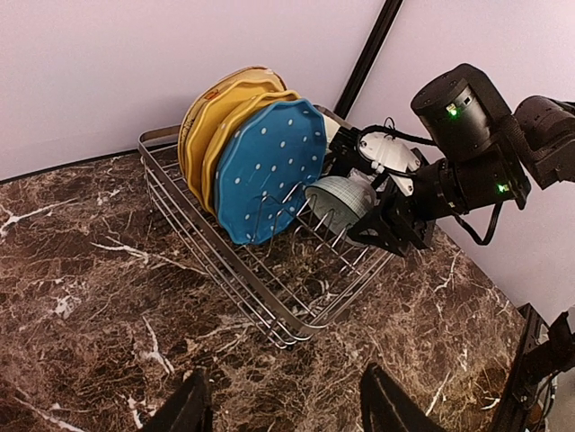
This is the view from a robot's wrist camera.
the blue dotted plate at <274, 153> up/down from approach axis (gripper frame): up by 6mm
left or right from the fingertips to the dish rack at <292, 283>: right
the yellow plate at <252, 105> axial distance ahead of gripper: 274mm
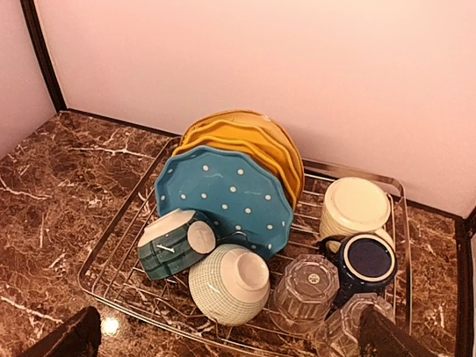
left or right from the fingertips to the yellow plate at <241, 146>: right
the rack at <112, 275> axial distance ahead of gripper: 275mm
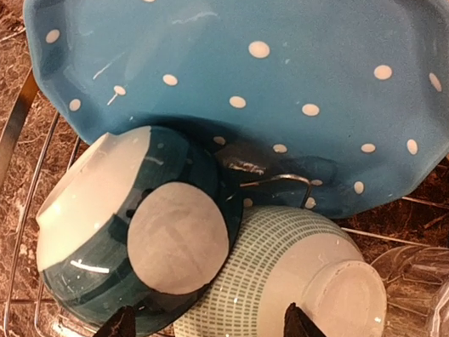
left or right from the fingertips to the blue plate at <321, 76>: right
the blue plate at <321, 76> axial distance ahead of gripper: 45mm
